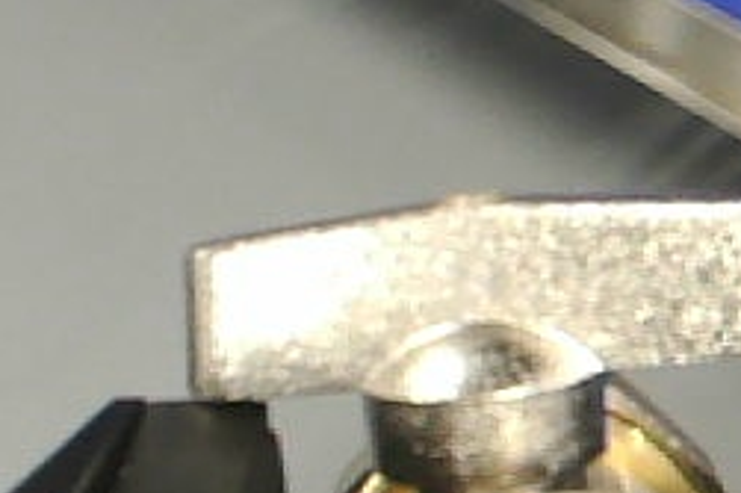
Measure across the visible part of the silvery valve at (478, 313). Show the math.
True size ≈ 2.5 cm
Opposite edges: (466, 198), (499, 491)
Size in pixels = √((499 − 466)² + (491 − 198)²) = 295 px
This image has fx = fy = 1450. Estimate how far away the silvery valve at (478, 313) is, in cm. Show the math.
Depth = focal length × true size / size in pixels = 1450 × 2.5 / 295 = 12.3 cm
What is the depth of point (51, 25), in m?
1.81
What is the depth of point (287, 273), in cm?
12.6
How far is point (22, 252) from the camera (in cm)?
153.1
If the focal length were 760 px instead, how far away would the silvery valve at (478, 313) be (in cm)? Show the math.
Depth = focal length × true size / size in pixels = 760 × 2.5 / 295 = 6.4 cm
